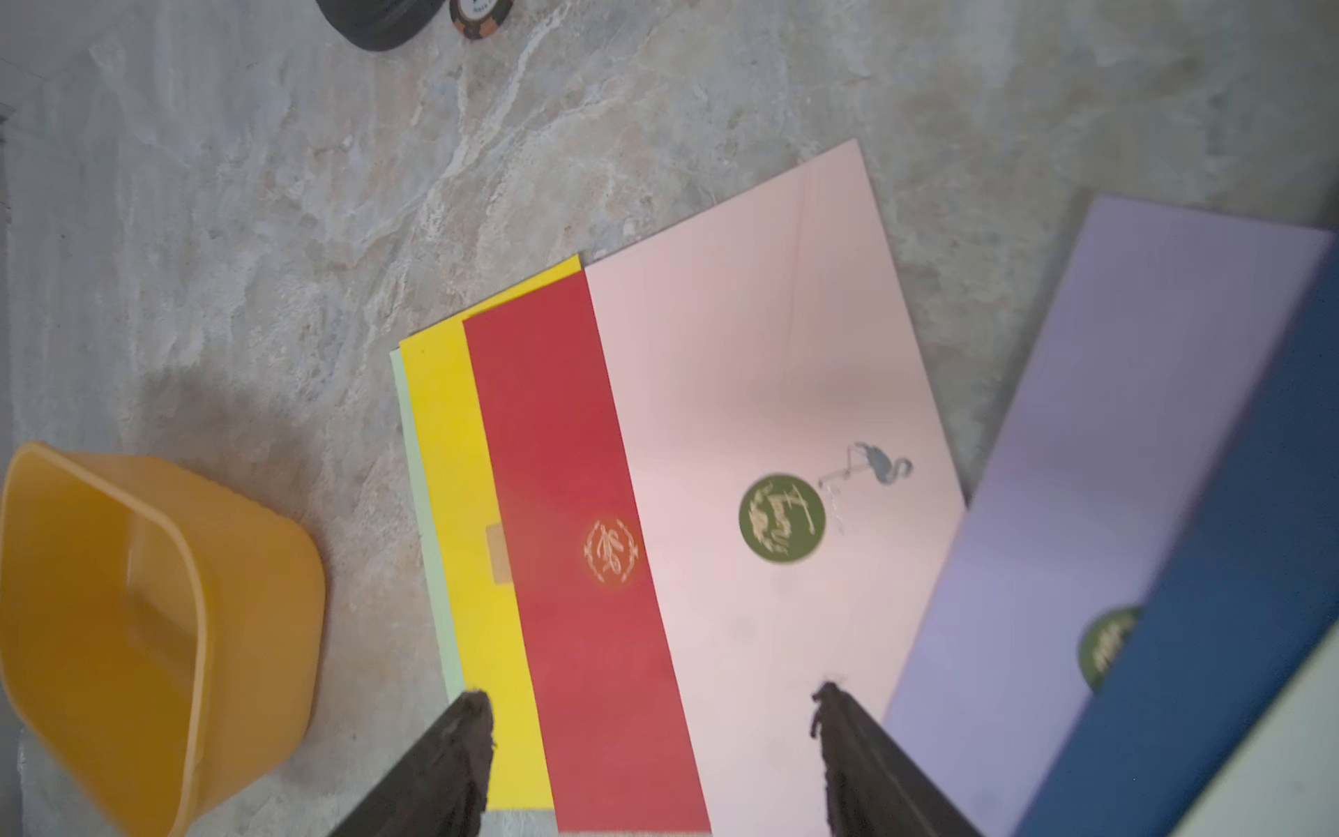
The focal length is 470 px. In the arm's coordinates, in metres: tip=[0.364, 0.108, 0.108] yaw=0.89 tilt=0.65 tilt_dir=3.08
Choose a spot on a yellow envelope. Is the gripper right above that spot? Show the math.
Yellow envelope: pixel (444, 434)
Spot straight below the gripper: (749, 595)
Gap right in the image ≈ -0.156 m
Gap up in the image ≈ 0.060 m
Image right, in the arm's axes = (cos(yaw), sin(yaw)) = (cos(0.89), sin(0.89)) = (0.629, 0.777)
Image up, in the arm's axes = (-sin(yaw), cos(yaw)) = (-0.777, 0.629)
Move = gap right * image right + gap up * image up = -0.156 * (0.629, 0.777) + 0.060 * (-0.777, 0.629) = (-0.145, -0.083) m
New position = tip + move = (0.364, 0.108) + (-0.145, -0.083) = (0.219, 0.025) m
Length of the move = sqrt((-0.145)^2 + (-0.083)^2) = 0.167 m
Lined up (within 0.02 m)? 0.167 >= 0.02, so no
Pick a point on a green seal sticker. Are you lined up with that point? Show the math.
Green seal sticker: pixel (782, 517)
Spot straight below the gripper: (749, 595)
Gap right in the image ≈ 0.013 m
Gap up in the image ≈ 0.029 m
Image right, in the arm's axes = (cos(yaw), sin(yaw)) = (cos(0.89), sin(0.89)) = (0.629, 0.777)
Image up, in the arm's axes = (-sin(yaw), cos(yaw)) = (-0.777, 0.629)
Move = gap right * image right + gap up * image up = 0.013 * (0.629, 0.777) + 0.029 * (-0.777, 0.629) = (-0.014, 0.028) m
New position = tip + move = (0.364, 0.108) + (-0.014, 0.028) = (0.350, 0.136) m
Length of the move = sqrt((-0.014)^2 + 0.028^2) = 0.031 m
Lined up (within 0.02 m)? 0.031 >= 0.02, so no
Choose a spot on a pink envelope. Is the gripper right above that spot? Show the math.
Pink envelope: pixel (761, 378)
Spot straight below the gripper: (749, 595)
Gap right in the image ≈ 0.006 m
Gap up in the image ≈ 0.078 m
Image right, in the arm's axes = (cos(yaw), sin(yaw)) = (cos(0.89), sin(0.89)) = (0.629, 0.777)
Image up, in the arm's axes = (-sin(yaw), cos(yaw)) = (-0.777, 0.629)
Move = gap right * image right + gap up * image up = 0.006 * (0.629, 0.777) + 0.078 * (-0.777, 0.629) = (-0.057, 0.054) m
New position = tip + move = (0.364, 0.108) + (-0.057, 0.054) = (0.307, 0.162) m
Length of the move = sqrt((-0.057)^2 + 0.054^2) = 0.079 m
Lined up (within 0.02 m)? 0.079 >= 0.02, so no
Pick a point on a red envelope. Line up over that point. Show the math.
Red envelope: pixel (580, 465)
Spot straight below the gripper: (749, 595)
Gap right in the image ≈ -0.075 m
Gap up in the image ≈ 0.046 m
Image right, in the arm's axes = (cos(yaw), sin(yaw)) = (cos(0.89), sin(0.89)) = (0.629, 0.777)
Image up, in the arm's axes = (-sin(yaw), cos(yaw)) = (-0.777, 0.629)
Move = gap right * image right + gap up * image up = -0.075 * (0.629, 0.777) + 0.046 * (-0.777, 0.629) = (-0.083, -0.029) m
New position = tip + move = (0.364, 0.108) + (-0.083, -0.029) = (0.281, 0.079) m
Length of the move = sqrt((-0.083)^2 + (-0.029)^2) = 0.088 m
Lined up before moving (within 0.02 m)? 0.088 >= 0.02, so no
